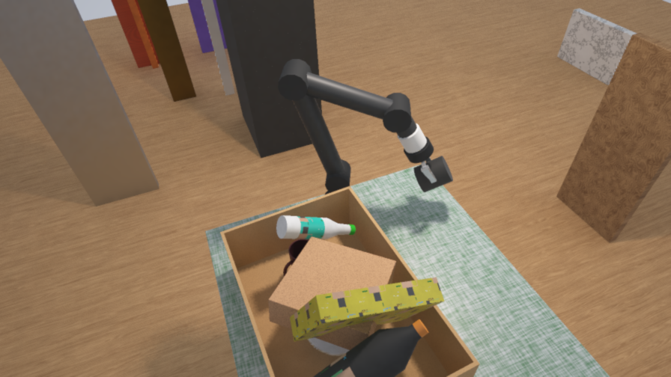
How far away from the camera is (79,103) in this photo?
200.2cm

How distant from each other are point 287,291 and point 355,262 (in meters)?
0.19

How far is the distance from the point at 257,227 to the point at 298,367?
0.39m

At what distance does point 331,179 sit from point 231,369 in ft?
3.13

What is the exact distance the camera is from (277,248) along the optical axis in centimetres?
127.6

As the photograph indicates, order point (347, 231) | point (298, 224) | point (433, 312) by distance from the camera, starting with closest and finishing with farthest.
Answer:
point (433, 312) < point (298, 224) < point (347, 231)

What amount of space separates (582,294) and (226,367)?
62.93 inches

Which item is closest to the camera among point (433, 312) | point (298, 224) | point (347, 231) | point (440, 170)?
point (433, 312)

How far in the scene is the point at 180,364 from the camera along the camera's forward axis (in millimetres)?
1716

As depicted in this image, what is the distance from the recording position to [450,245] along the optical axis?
4.219 ft

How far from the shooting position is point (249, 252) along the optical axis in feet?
4.04

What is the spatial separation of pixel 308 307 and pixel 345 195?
506mm

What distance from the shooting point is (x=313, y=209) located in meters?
1.23

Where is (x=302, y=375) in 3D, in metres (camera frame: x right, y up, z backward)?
(-0.080, -0.461, -1.015)

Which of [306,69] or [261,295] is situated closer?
[306,69]

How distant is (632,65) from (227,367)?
2084 millimetres

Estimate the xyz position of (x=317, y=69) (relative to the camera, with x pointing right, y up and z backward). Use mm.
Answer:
(-107, 690, -2403)

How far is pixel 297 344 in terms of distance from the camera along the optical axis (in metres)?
1.07

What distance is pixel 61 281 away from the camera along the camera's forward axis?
203.8 cm

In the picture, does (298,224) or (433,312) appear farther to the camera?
(298,224)

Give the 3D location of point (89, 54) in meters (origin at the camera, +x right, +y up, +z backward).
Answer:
(-1.120, 0.612, -1.882)

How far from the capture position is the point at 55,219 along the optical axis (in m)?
2.35
